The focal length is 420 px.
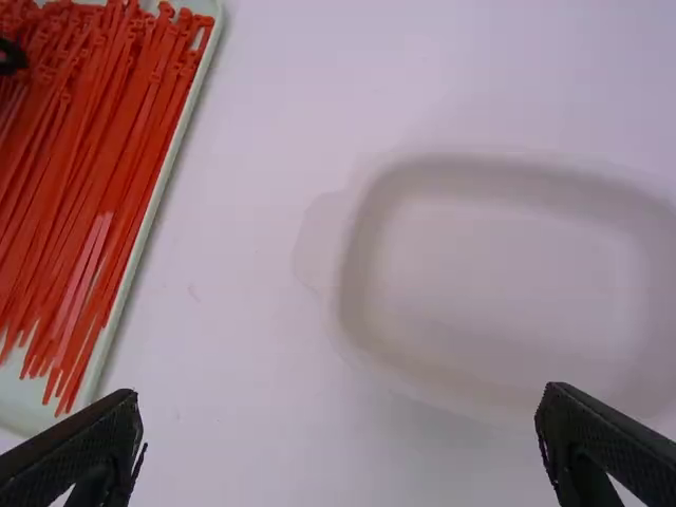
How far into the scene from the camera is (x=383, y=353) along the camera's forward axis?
25.1 cm

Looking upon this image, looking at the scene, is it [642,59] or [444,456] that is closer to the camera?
[444,456]

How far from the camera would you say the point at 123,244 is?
1.015ft

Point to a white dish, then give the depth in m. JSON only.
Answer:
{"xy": [495, 275], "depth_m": 0.256}

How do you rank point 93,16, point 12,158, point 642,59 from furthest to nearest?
point 93,16 > point 12,158 > point 642,59

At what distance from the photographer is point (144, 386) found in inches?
11.25

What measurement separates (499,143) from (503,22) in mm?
97

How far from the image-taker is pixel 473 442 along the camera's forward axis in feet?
0.783

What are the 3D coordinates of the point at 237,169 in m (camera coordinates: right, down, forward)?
(-0.077, -0.067, 0.312)

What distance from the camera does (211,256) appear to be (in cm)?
29.9

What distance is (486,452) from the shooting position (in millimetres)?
236

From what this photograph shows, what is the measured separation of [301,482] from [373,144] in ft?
0.747

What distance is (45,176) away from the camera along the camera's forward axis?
0.335 m

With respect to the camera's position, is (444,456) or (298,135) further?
(298,135)

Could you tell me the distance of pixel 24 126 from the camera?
0.350 meters

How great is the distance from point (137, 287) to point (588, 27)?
371 millimetres

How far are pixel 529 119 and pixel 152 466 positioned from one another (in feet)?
1.122

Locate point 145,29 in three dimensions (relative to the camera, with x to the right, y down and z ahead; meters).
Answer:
(-0.166, -0.196, 0.351)
